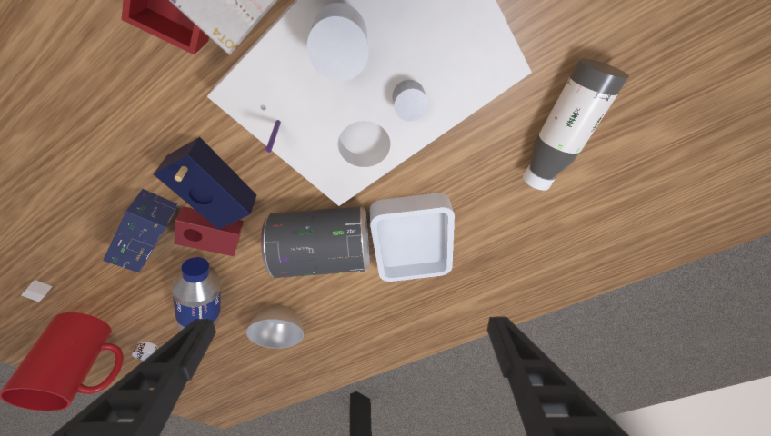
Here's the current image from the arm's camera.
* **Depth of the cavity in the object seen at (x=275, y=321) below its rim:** 3.2 cm
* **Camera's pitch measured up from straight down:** 42 deg
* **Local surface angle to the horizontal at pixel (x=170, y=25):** 89 deg
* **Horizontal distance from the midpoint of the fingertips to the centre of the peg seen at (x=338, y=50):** 3.4 cm
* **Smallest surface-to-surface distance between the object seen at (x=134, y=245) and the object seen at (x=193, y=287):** 3.5 cm
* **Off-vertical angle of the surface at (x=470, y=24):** 90 deg
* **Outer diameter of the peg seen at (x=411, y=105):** 2.8 cm
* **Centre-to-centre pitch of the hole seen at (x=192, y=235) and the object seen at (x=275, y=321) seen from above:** 20.8 cm
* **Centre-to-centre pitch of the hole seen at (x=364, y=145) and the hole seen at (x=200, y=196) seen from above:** 17.3 cm
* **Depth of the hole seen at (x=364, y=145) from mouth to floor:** 2.3 cm
